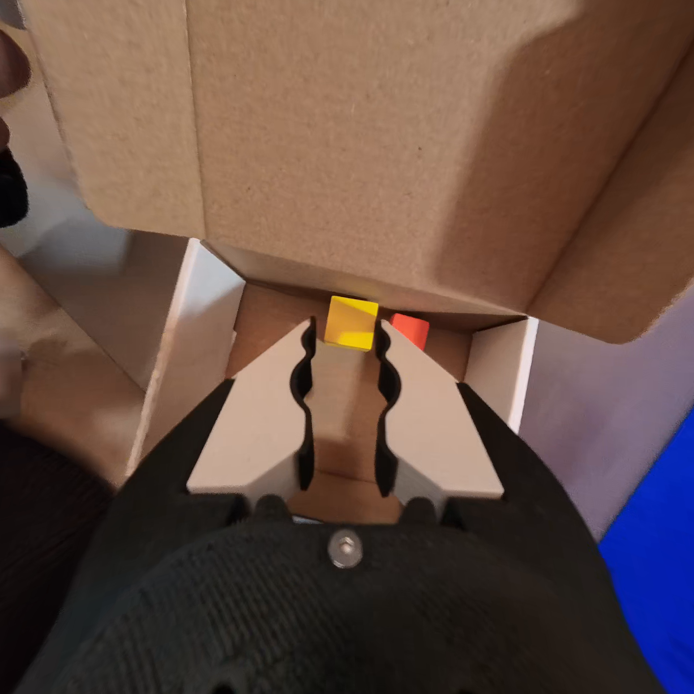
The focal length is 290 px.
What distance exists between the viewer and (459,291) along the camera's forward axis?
123 millimetres

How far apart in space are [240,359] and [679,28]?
0.665ft

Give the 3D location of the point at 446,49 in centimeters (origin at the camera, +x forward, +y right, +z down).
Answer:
(8.4, 2.9, -8.6)

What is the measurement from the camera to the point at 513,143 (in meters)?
0.094

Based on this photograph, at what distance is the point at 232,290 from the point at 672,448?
27.2 cm

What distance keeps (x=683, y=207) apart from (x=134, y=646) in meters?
0.138

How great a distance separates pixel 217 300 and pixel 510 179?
13.7 centimetres

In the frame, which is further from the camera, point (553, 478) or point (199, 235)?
point (199, 235)

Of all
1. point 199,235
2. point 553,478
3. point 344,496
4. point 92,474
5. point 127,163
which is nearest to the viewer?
point 553,478

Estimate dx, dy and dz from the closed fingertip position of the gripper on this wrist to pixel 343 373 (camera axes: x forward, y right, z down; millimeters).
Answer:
(25, -2, 31)

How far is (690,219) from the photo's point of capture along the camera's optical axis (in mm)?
70

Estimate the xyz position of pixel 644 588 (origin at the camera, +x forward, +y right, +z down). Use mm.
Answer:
(140, 143, 116)

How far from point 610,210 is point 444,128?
0.058 metres

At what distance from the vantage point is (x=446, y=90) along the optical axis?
0.089 meters

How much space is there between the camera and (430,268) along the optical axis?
0.392 feet

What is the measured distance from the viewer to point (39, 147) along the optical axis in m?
0.183

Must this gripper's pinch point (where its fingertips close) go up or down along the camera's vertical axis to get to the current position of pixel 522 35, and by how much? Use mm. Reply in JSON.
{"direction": "up", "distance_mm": 72}

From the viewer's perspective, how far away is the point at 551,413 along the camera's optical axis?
0.587 ft

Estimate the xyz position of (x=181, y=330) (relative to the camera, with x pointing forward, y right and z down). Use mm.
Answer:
(128, -73, -7)

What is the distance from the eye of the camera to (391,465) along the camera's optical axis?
0.072 m

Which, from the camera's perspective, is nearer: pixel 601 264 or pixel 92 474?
pixel 601 264

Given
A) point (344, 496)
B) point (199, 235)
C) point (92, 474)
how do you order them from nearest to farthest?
1. point (199, 235)
2. point (344, 496)
3. point (92, 474)

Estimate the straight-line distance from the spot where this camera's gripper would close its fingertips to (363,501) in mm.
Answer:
108

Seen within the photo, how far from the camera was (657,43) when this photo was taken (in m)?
0.077

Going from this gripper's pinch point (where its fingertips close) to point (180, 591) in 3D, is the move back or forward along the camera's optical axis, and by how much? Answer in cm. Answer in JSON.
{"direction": "back", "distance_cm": 10.8}

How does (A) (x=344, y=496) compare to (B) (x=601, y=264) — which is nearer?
(B) (x=601, y=264)

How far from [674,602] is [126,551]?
0.692ft
